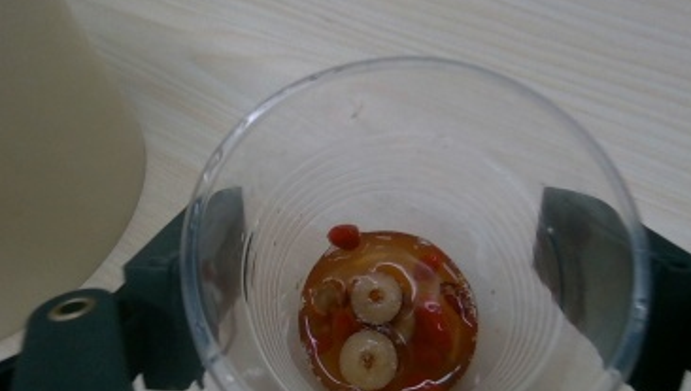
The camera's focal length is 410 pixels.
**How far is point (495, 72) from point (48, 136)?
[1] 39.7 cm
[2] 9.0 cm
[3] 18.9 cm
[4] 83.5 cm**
[3]

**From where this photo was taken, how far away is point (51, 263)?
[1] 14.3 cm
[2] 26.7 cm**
[1]

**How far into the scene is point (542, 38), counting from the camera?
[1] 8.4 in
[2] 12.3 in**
[1]

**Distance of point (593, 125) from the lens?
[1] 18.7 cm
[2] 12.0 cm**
[1]

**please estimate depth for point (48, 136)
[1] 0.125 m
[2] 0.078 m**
[1]

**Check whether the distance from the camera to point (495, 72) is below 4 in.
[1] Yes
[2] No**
[2]

